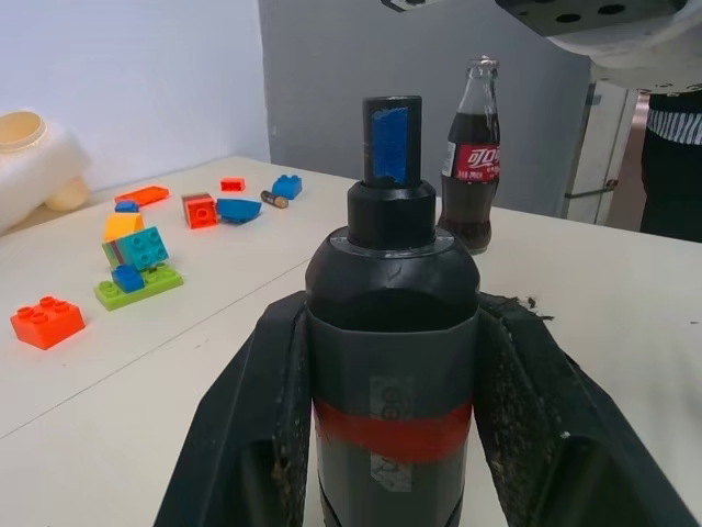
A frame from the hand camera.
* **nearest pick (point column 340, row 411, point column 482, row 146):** point column 340, row 411
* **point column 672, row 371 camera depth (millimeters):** 268
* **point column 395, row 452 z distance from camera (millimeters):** 83
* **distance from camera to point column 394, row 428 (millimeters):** 81
